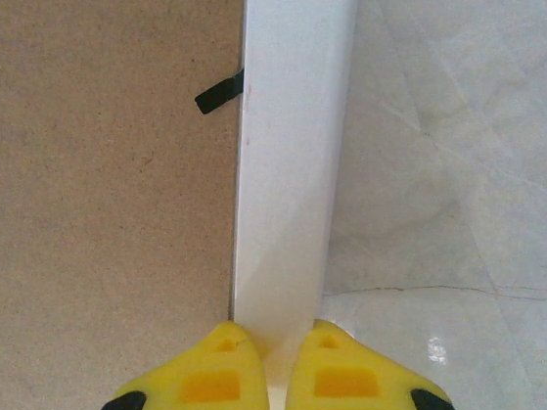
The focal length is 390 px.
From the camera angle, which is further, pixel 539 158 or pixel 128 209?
pixel 128 209

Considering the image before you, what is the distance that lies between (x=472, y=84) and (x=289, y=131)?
0.042 meters

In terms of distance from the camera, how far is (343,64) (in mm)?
85

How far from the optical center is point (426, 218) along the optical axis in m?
0.096

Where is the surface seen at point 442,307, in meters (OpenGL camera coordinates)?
(0.045, -0.027, -0.102)

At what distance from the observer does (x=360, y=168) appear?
0.096 m

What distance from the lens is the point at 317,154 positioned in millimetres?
87

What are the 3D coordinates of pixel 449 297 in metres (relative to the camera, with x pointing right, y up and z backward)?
(0.046, -0.024, -0.101)

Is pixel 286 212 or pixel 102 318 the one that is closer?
pixel 286 212

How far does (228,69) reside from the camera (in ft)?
0.314

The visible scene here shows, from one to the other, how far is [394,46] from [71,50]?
0.084 meters

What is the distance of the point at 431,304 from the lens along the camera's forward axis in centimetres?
10.3

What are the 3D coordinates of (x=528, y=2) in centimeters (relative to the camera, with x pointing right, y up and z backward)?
(5.2, 4.1, -7.9)

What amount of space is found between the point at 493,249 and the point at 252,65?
0.238 ft

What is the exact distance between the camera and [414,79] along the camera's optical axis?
88mm

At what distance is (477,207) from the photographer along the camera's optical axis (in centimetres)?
9.3

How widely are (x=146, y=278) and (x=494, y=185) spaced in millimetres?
97

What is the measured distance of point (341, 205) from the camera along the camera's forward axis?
100 millimetres

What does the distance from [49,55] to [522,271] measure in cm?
13.6

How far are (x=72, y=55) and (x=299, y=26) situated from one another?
0.064 m
